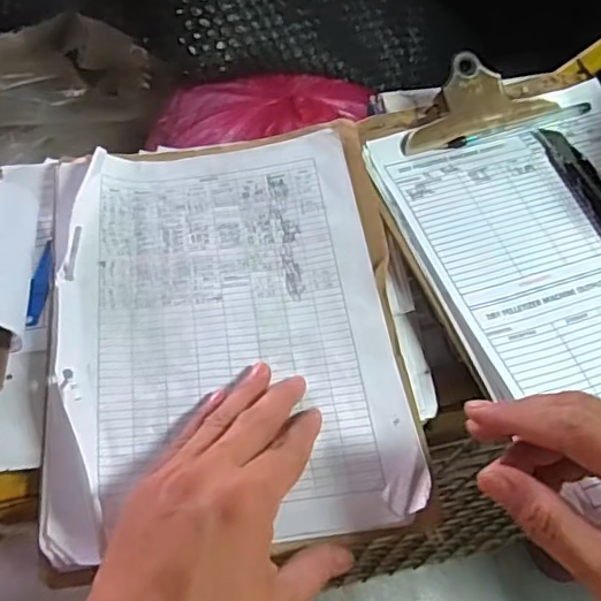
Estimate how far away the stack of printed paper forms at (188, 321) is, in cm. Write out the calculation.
Endpoints: (285, 135), (285, 551)
Real span ≈ 27.4 cm
Span in the image = 551 − 135 = 416 px
Focal length ≈ 640 px
Distance = focal length × real span / span in the image = 640 × 27.4 / 416 = 42.2 cm
